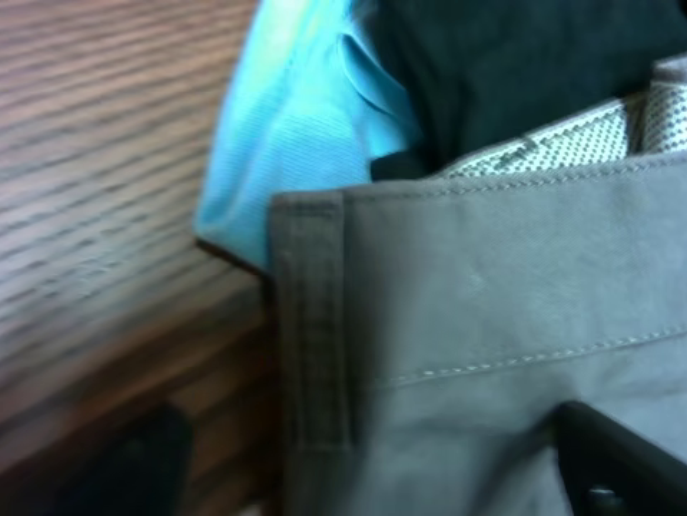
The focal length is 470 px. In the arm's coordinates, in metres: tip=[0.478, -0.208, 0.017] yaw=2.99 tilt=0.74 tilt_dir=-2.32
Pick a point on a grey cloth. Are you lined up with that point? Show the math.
Grey cloth: at (614, 285)
Spot straight below the gripper: (369, 426)
Offset right in the image ≈ 0.038 m
Offset up in the image ≈ 0.028 m
Image right, in the arm's axes = (cos(yaw), sin(yaw)) = (cos(2.99), sin(2.99)) = (-0.989, 0.151)
Image up, in the arm's axes = (-sin(yaw), cos(yaw)) = (-0.151, -0.989)
Move = offset right · image right + offset up · image up = 0.038 · (-0.989, 0.151) + 0.028 · (-0.151, -0.989) = (-0.042, -0.022) m
New position = tip + move = (0.478, -0.208) + (-0.042, -0.022) = (0.436, -0.230) m
Length of the move = √((-0.042)² + (-0.022)²) = 0.047 m
Lined up (within 0.02 m)? 0.047 ≥ 0.02, so no
